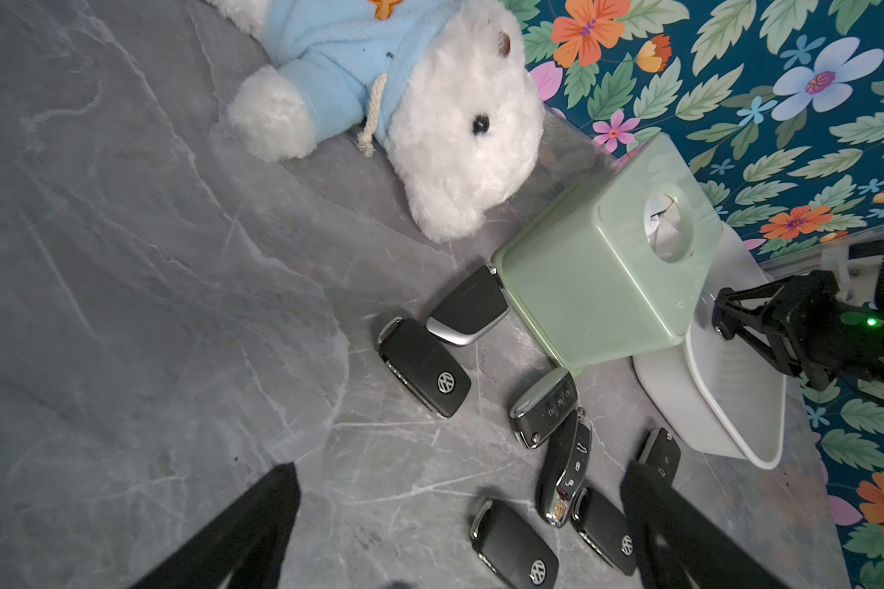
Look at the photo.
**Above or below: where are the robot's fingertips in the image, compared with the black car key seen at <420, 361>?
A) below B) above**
A

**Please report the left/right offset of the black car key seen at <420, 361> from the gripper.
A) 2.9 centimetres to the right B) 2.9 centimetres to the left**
B

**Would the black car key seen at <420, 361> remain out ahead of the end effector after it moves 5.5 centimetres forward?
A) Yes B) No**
A

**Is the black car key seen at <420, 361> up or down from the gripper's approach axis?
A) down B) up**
A

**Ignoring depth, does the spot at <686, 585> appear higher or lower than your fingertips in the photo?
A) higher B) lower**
B

